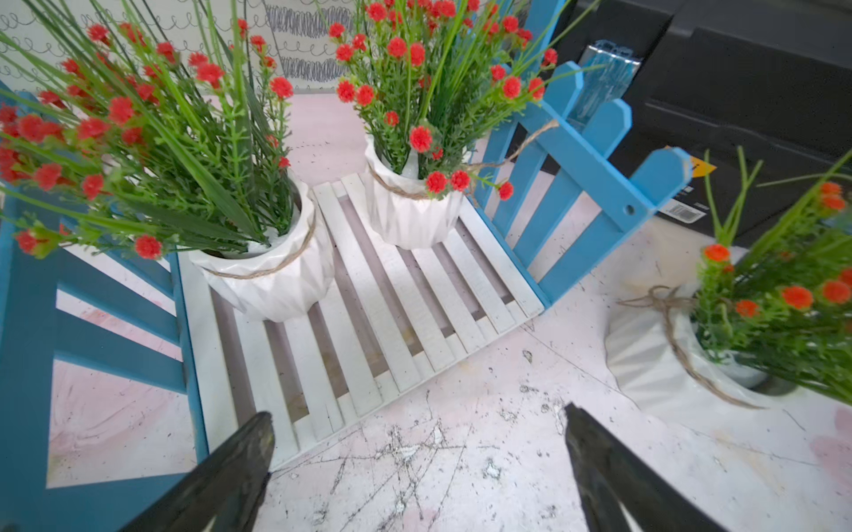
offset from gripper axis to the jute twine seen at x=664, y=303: 7.0 in right / 1.5 in down
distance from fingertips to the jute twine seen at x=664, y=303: 8.5 in
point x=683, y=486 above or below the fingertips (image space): below
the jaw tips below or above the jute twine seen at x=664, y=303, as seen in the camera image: below
